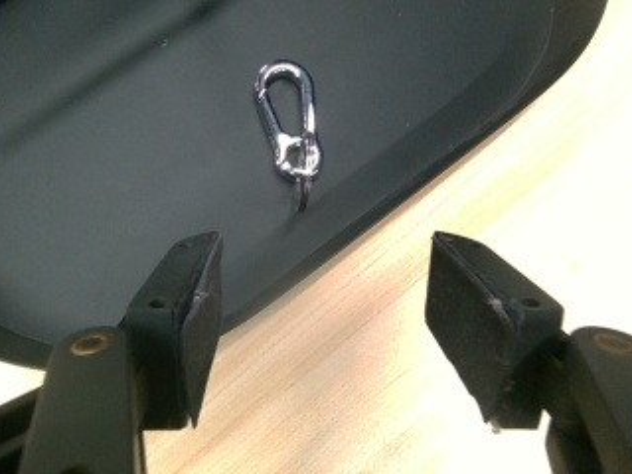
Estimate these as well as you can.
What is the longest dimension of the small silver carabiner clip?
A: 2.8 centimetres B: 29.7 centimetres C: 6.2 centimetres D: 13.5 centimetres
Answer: C
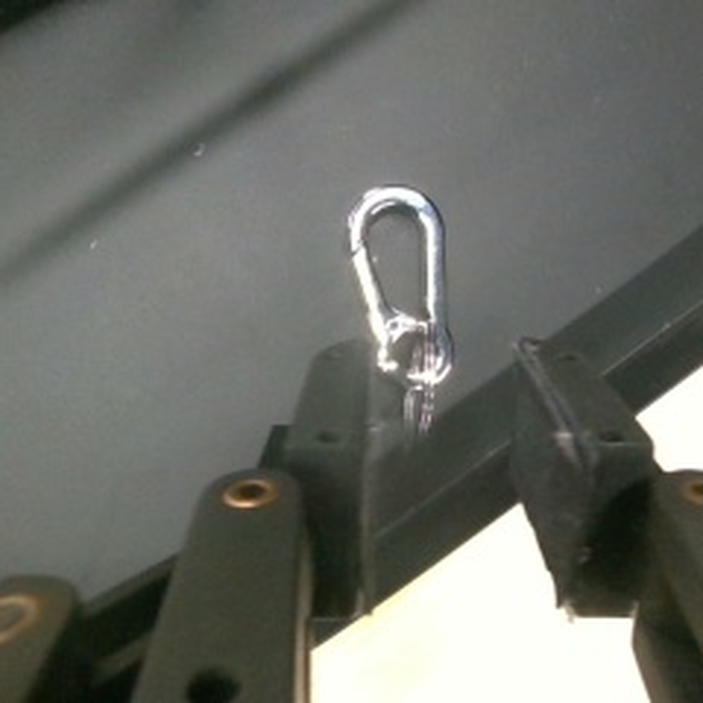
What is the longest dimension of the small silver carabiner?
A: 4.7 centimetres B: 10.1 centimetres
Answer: A
